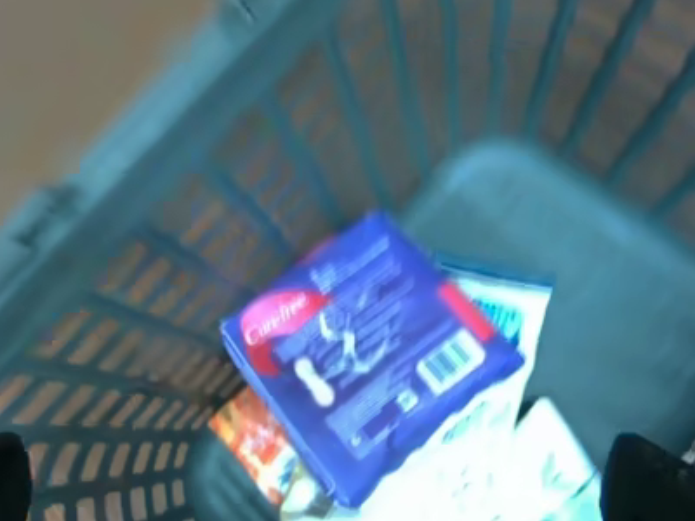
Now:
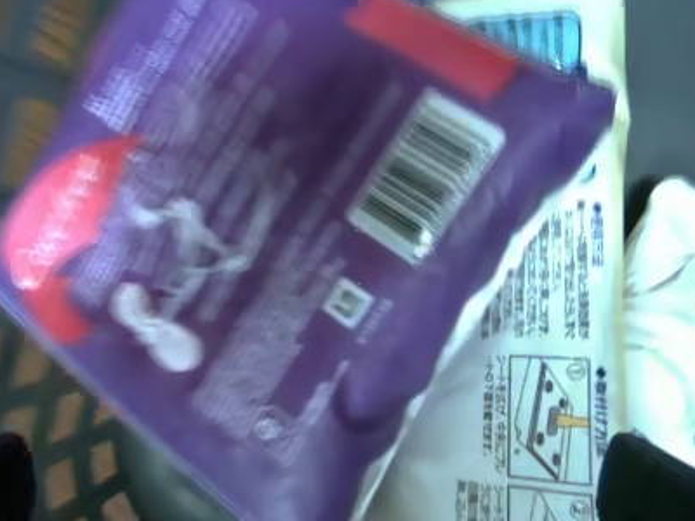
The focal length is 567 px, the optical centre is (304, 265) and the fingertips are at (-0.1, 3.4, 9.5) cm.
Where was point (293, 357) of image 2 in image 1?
[377, 414]
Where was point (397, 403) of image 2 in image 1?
[409, 450]
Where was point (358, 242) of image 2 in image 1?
[418, 377]
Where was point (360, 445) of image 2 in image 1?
[388, 464]
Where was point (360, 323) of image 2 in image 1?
[409, 410]
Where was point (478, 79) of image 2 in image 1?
[481, 332]
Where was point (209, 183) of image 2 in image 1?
[363, 330]
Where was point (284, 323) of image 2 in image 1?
[377, 399]
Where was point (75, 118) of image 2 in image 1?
[300, 275]
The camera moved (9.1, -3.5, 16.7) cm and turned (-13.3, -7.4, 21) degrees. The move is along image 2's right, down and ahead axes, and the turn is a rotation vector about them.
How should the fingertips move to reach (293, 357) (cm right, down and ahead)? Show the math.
Same point in image 1: (377, 414)
Lens distortion: small
Without the rotation = (377, 414) rotated by (13.3, 7.4, -21) degrees = (474, 235)
Shift in x = 474 - 293 = 181 px
Pixels from centre = 474 - 304 = 170 px
Depth = (focal length * move right - pixels from centre * move ahead) / shift = (567 * 9.1 - 170 * 16.7) / 181 = (5159.7 - 2839) / 181 = 2320.7 / 181 = 12.8 cm
Right of the camera = (x - centre x) * depth / focal length = (293 - 304) * 12.8 / 567 = -0.2 cm
Down from the camera = (y - centre y) * depth / focal length = (357 - 265) * 12.8 / 567 = 2.1 cm
From the fingertips = (right, down, depth) - fingertips = (-0.2, 2.1, 12.8) - (-0.1, 3.4, 9.5) = (-0.1, -1.3, 3.3) cm
Would the fingertips close on that exact spot? no
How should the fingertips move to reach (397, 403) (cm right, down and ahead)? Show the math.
Same point in image 1: (409, 450)
Lens distortion: small
Without the rotation = (409, 450) rotated by (13.3, 7.4, -21) degrees = (516, 257)
Shift in y = 257 - 403 = -146 px
Pixels from centre = 257 - 265 = -8 px
Depth = (focal length * move down - pixels from centre * move ahead) / shift = (567 * (-3.5) - (-8) * 16.7) / (-146) = (-1984.5 - (-133.6)) / (-146) = -1850.9 / (-146) = 12.7 cm
Right of the camera = (x - centre x) * depth / focal length = (397 - 304) * 12.7 / 567 = 2.1 cm
Down from the camera = (y - centre y) * depth / focal length = (403 - 265) * 12.7 / 567 = 3.1 cm
From the fingertips = (right, down, depth) - fingertips = (2.1, 3.1, 12.7) - (-0.1, 3.4, 9.5) = (2.2, -0.3, 3.2) cm
Would the fingertips close on that exact spot? no
